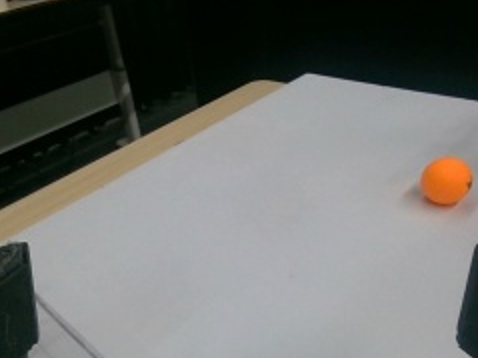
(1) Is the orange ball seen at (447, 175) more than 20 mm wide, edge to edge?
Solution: yes
